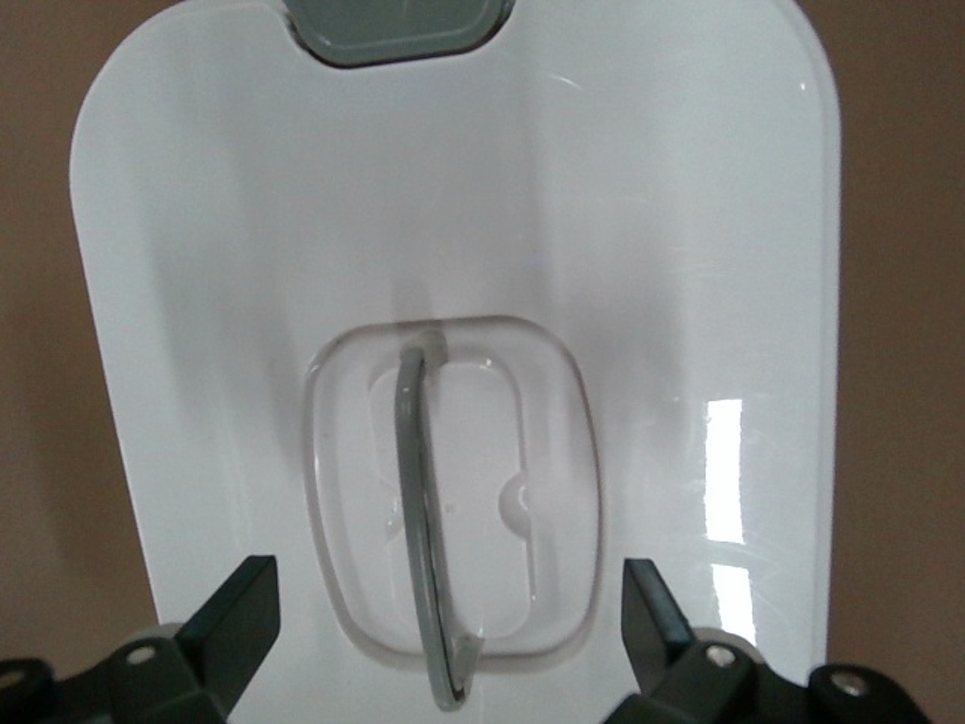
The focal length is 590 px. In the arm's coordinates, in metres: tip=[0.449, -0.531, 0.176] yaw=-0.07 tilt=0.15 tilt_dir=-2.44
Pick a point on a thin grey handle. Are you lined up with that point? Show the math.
Thin grey handle: pixel (450, 652)
Where the gripper would land: (450, 589)
Gap right in the image ~ 0.000 m
Gap up in the image ~ -0.022 m
Image right, in the arm's axes = (cos(yaw), sin(yaw)) = (cos(-0.07), sin(-0.07)) = (0.998, -0.070)
Image up, in the arm's axes = (-sin(yaw), cos(yaw)) = (0.070, 0.998)
Move = gap right * image right + gap up * image up = 0.000 * (0.998, -0.070) + (-0.022) * (0.070, 0.998) = (-0.002, -0.022) m
Goal = tip + move = (0.449, -0.531) + (-0.002, -0.022) = (0.447, -0.553) m
Distance to move = sqrt((-0.002)**2 + (-0.022)**2) = 0.022 m
Lined up (within 0.02 m)? 0.022 >= 0.02, so no
